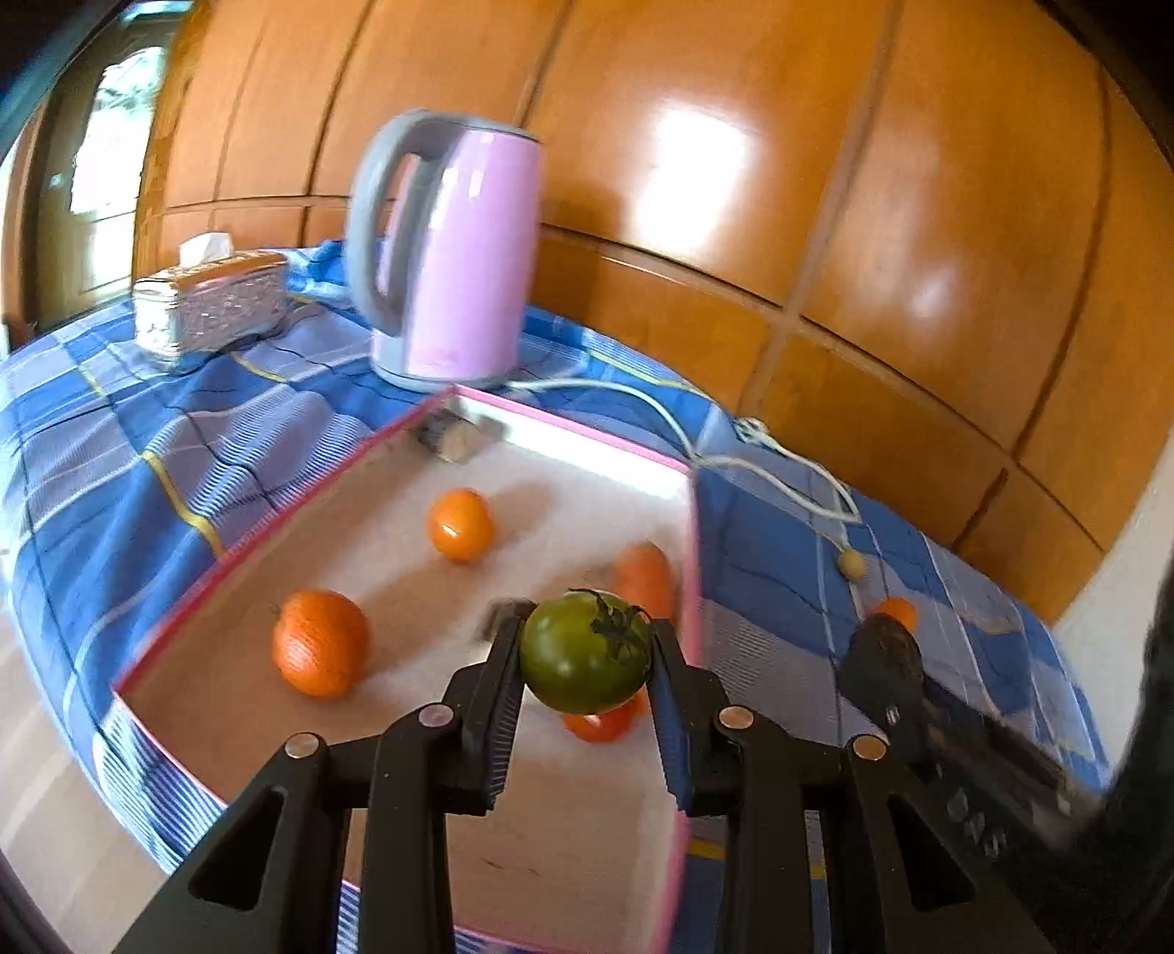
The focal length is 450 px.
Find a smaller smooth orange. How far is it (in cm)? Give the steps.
Pixel: (459, 525)
Edges: (461, 488), (461, 564)
Size in the image = 564 - 488 = 76 px
Physical size ≈ 3.7 cm
Depth = focal length · physical size / size in the image = 450 · 3.7 / 76 = 21.9 cm
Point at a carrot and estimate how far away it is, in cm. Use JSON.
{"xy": [644, 579], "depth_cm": 21.1}
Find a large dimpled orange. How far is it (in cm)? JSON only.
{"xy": [321, 644], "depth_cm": 12.4}
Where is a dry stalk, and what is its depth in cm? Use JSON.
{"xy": [620, 627], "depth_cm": 10.0}
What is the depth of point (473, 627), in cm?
19.2
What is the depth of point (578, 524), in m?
0.275
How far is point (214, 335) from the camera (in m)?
0.317
